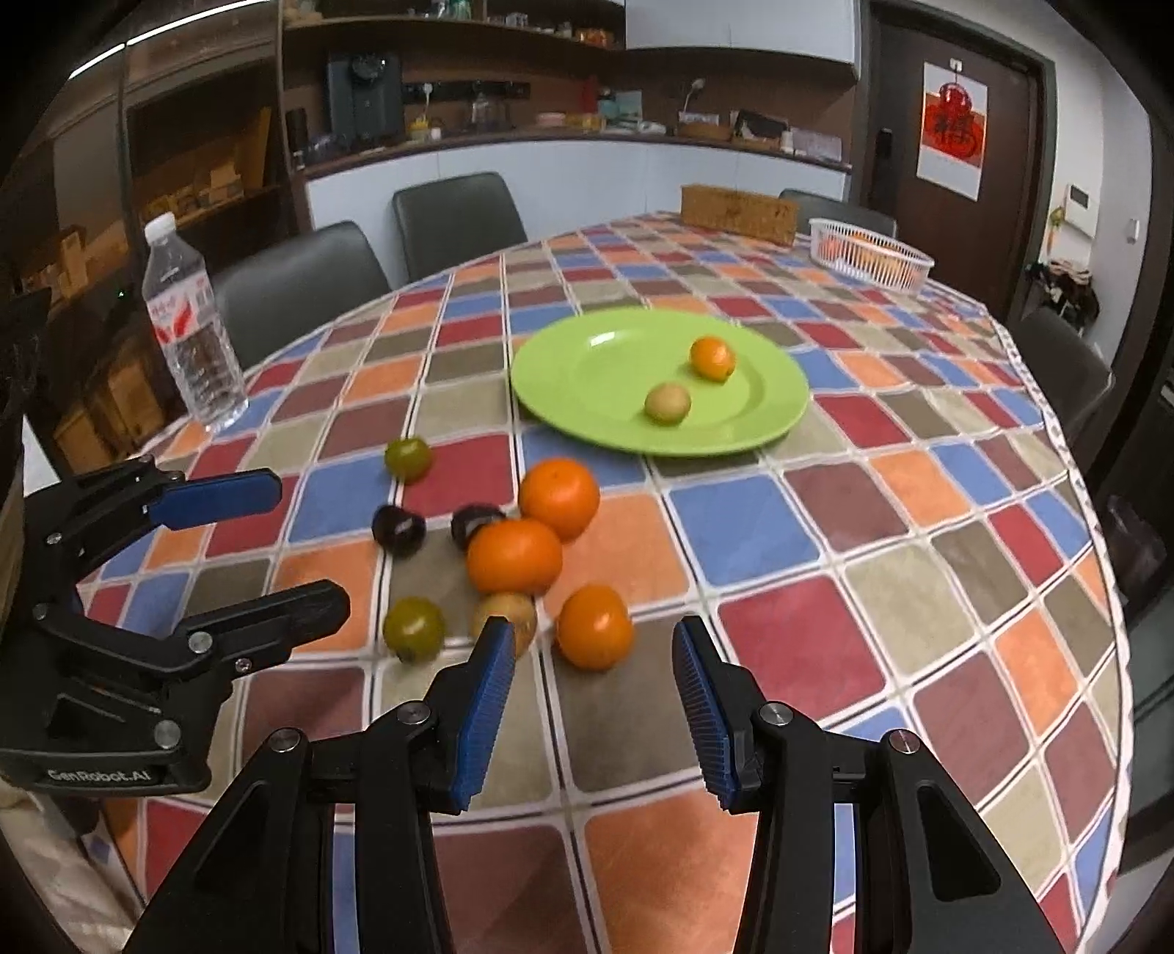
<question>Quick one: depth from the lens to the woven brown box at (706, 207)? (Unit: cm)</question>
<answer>Approximately 80.1 centimeters</answer>
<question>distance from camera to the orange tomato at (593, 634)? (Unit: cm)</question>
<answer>Approximately 16.3 centimeters</answer>
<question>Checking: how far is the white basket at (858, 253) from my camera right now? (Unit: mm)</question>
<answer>Approximately 616 millimeters</answer>
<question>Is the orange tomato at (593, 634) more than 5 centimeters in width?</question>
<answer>No</answer>
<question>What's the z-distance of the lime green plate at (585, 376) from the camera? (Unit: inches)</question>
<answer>Approximately 13.1 inches</answer>
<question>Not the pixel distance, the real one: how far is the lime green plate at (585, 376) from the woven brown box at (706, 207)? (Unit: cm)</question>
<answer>Approximately 76.0 centimeters</answer>
